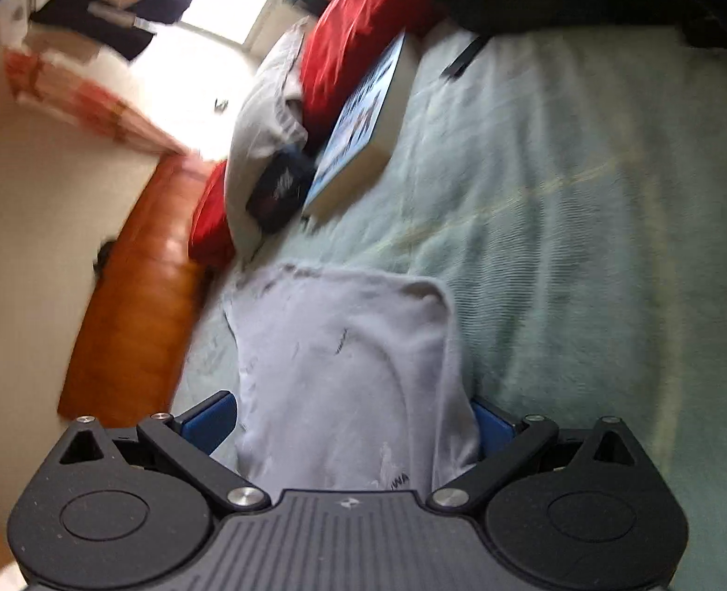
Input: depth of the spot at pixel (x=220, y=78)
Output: 76.2 in.
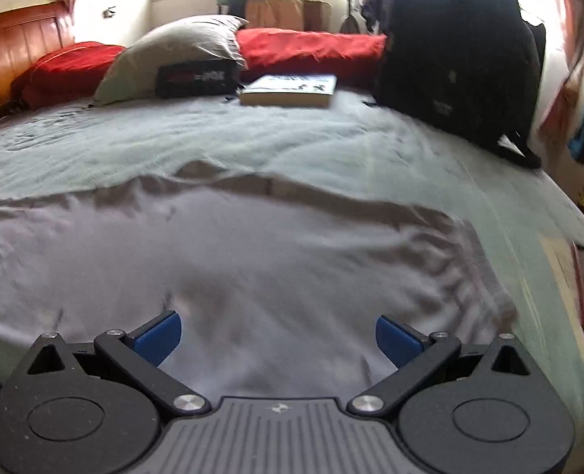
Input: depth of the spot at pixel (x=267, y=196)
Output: 10.1 in.
